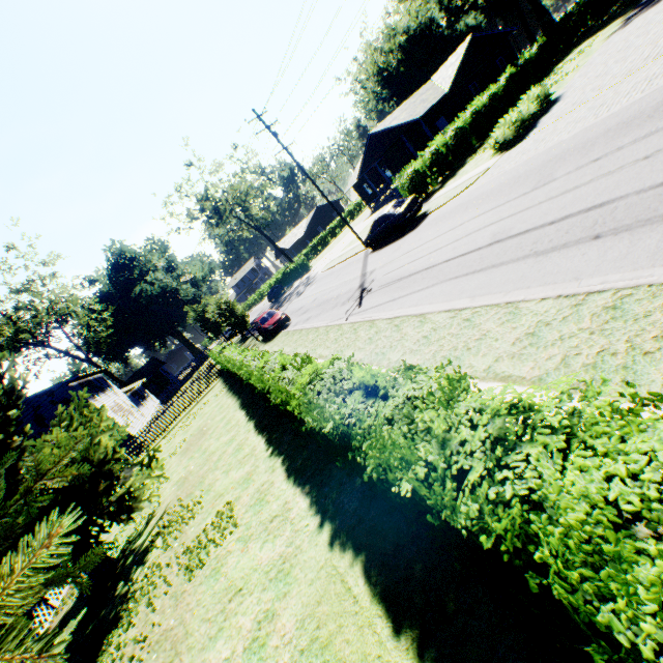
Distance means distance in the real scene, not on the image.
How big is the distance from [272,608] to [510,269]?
7.92m

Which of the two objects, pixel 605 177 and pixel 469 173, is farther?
pixel 469 173

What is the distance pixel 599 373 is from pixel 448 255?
789cm

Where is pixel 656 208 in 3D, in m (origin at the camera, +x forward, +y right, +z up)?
(5.66, 5.55, 2.10)

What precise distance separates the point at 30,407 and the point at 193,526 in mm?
26422

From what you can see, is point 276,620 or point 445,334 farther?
point 445,334

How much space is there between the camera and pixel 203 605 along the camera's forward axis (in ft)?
20.5

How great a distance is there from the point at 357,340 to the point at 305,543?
6.39 metres

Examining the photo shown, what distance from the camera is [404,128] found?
2973 centimetres

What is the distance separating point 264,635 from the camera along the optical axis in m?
4.71

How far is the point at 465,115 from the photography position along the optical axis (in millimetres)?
24797

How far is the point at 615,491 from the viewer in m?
1.59

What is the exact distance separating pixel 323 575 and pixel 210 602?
2.95m

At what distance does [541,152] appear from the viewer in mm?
12406

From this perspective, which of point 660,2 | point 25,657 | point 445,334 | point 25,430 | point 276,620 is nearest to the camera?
point 25,657

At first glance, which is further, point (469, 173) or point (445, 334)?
point (469, 173)

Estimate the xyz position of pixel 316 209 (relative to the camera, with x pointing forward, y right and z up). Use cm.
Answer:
(6838, -310, 2511)

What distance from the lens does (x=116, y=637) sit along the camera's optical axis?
298 inches

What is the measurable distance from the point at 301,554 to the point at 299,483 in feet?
5.64

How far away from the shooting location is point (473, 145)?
989 inches

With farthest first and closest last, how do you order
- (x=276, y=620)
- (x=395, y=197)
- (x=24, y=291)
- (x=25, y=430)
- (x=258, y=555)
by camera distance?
(x=24, y=291) > (x=395, y=197) > (x=25, y=430) > (x=258, y=555) > (x=276, y=620)

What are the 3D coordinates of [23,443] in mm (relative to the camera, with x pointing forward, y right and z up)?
(10461, -9725, -3547)

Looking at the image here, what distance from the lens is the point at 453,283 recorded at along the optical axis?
9250 millimetres
